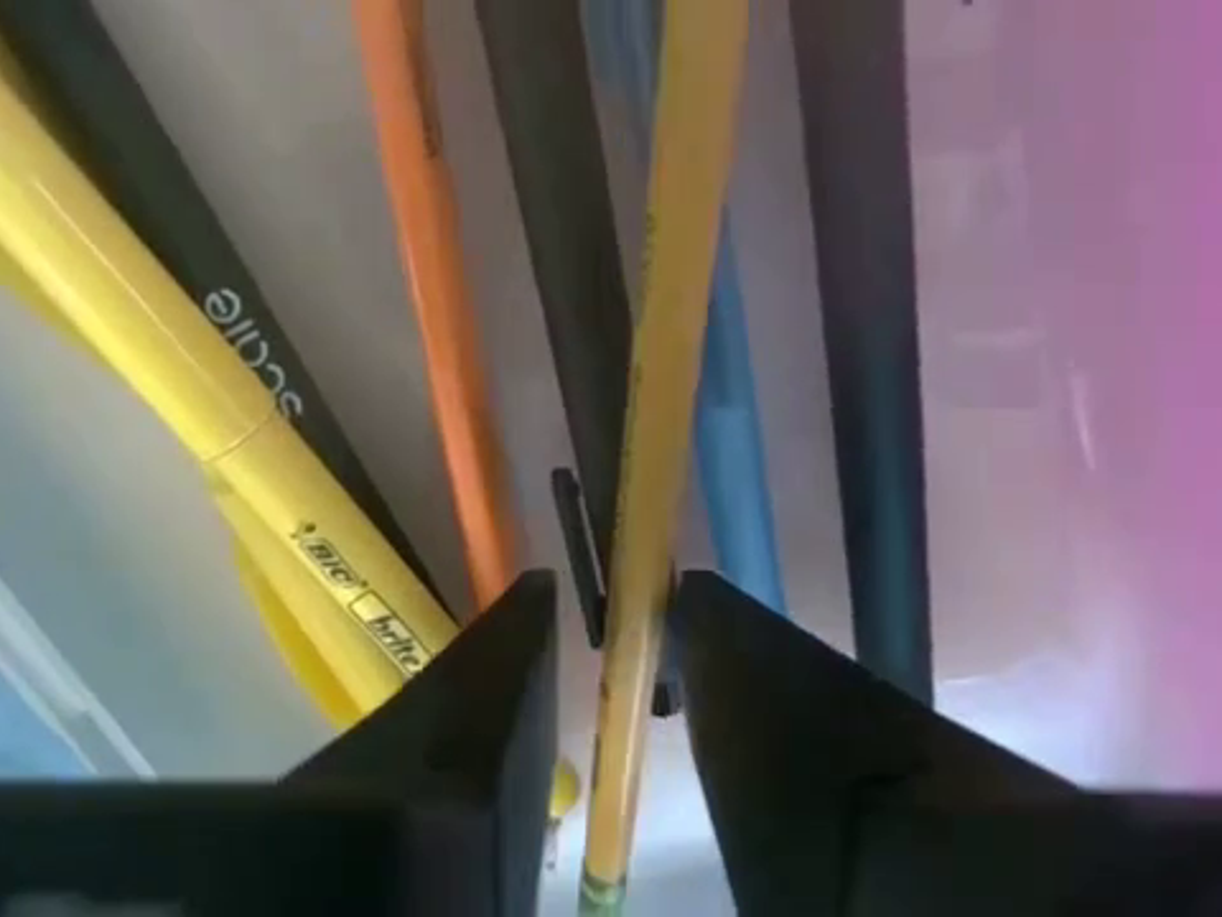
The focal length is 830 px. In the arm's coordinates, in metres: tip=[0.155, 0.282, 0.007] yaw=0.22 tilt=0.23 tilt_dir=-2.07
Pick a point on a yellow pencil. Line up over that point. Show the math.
Yellow pencil: pixel (678, 281)
Going straight down, the gripper lands at: (621, 599)
Gap right in the picture: about 0.004 m
Gap up in the picture: about 0.045 m
Picture right, in the arm's axes = (cos(yaw), sin(yaw)) = (cos(0.22), sin(0.22)) = (0.976, 0.218)
Picture up, in the arm's axes = (-sin(yaw), cos(yaw)) = (-0.218, 0.976)
Move = gap right * picture right + gap up * picture up = 0.004 * (0.976, 0.218) + 0.045 * (-0.218, 0.976) = (-0.006, 0.045) m
New position = tip + move = (0.155, 0.282) + (-0.006, 0.045) = (0.149, 0.327) m
Length of the move = sqrt((-0.006)^2 + 0.045^2) = 0.045 m
Lined up before moving (within 0.02 m)? 0.045 >= 0.02, so no
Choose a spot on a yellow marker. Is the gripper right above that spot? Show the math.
Yellow marker: pixel (113, 281)
Going straight down, the gripper lands at: (621, 599)
Gap right in the picture: about -0.055 m
Gap up in the picture: about 0.044 m
Picture right, in the arm's axes = (cos(yaw), sin(yaw)) = (cos(0.22), sin(0.22)) = (0.976, 0.218)
Picture up, in the arm's axes = (-sin(yaw), cos(yaw)) = (-0.218, 0.976)
Move = gap right * picture right + gap up * picture up = -0.055 * (0.976, 0.218) + 0.044 * (-0.218, 0.976) = (-0.063, 0.031) m
New position = tip + move = (0.155, 0.282) + (-0.063, 0.031) = (0.092, 0.313) m
Length of the move = sqrt((-0.063)^2 + 0.031^2) = 0.070 m
Lined up (within 0.02 m)? 0.070 >= 0.02, so no
